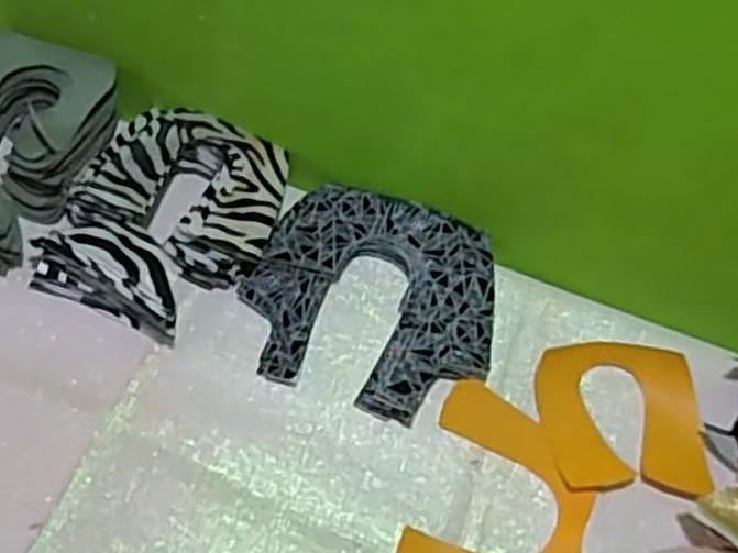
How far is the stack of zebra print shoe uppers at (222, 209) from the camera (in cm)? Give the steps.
Opposite edges: (89, 161), (265, 248)
Real span ≈ 16.8 cm
Span in the image = √((265 - 89)² + (248 - 161)²) = 196 px
Focal length ≈ 880 px
Depth = focal length · real span / span in the image = 880 · 16.8 / 196 = 75.4 cm
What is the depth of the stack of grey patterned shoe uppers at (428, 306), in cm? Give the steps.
Opposite edges: (238, 292), (495, 293)
Real span ≈ 20.7 cm
Span in the image = √((495 - 238)² + (293 - 292)²) = 257 px
Depth = focal length · real span / span in the image = 880 · 20.7 / 257 = 70.9 cm
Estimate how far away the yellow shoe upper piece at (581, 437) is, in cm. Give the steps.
Opposite edges: (539, 419), (701, 419)
Real span ≈ 12.2 cm
Span in the image = 701 - 539 = 162 px
Depth = focal length · real span / span in the image = 880 · 12.2 / 162 = 66.3 cm
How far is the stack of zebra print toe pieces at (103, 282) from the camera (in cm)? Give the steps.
Opposite edges: (30, 242), (176, 305)
Real span ≈ 12.5 cm
Span in the image = √((176 - 30)² + (305 - 242)²) = 159 px
Depth = focal length · real span / span in the image = 880 · 12.5 / 159 = 69.2 cm
